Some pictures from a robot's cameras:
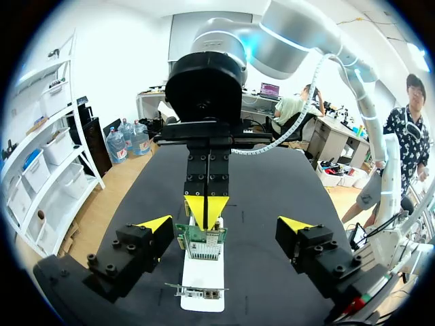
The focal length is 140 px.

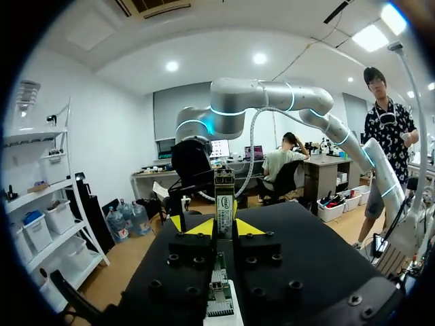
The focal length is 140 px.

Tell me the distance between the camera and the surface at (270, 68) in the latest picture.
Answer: 87.4in.
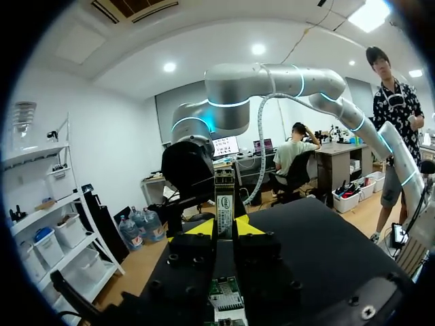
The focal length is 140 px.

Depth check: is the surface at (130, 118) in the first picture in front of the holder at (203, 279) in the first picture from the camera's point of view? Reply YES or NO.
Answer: NO.
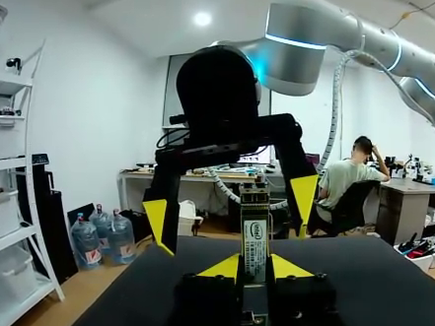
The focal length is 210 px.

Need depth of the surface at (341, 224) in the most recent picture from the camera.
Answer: 58.4in.
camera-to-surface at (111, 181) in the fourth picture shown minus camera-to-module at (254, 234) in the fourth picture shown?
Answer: 93.0in.
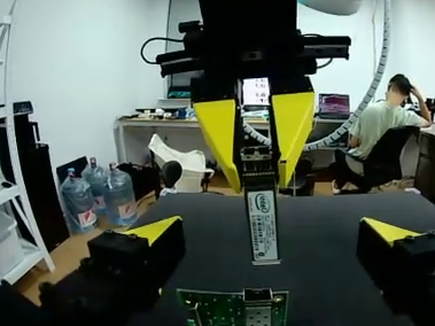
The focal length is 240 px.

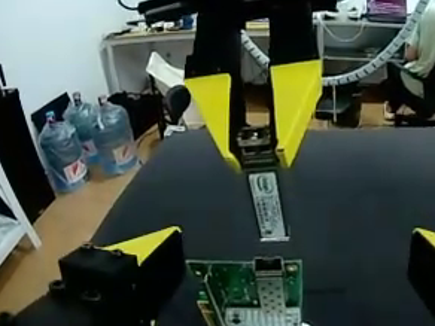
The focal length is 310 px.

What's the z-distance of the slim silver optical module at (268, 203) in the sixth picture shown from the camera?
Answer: 5.8in.
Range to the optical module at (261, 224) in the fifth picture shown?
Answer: 4.7in.
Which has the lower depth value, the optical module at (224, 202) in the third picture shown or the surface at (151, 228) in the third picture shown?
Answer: The optical module at (224, 202) in the third picture shown.
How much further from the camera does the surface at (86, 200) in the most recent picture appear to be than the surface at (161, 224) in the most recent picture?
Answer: 53.8in.
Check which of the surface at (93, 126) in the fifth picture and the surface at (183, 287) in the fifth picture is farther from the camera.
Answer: The surface at (93, 126) in the fifth picture.
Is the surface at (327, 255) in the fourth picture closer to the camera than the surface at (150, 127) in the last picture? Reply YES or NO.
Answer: YES.
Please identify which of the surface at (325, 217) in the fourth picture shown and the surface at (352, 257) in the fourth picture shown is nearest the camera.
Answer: The surface at (352, 257) in the fourth picture shown.
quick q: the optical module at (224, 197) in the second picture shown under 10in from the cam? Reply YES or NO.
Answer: YES.
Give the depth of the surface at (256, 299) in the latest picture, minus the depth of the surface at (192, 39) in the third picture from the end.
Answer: -95.1in.
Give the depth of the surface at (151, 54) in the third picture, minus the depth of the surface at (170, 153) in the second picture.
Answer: -75.4in.
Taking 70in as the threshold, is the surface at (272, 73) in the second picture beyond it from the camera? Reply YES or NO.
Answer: YES.
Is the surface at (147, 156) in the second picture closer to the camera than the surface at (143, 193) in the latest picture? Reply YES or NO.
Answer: NO.
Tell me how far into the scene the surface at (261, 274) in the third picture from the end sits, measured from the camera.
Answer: 4.0in.
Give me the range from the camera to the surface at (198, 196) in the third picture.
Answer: 9.3in.
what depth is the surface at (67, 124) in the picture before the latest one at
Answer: 76.4in.
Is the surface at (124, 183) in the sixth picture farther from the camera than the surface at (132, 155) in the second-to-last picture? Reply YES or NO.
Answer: NO.
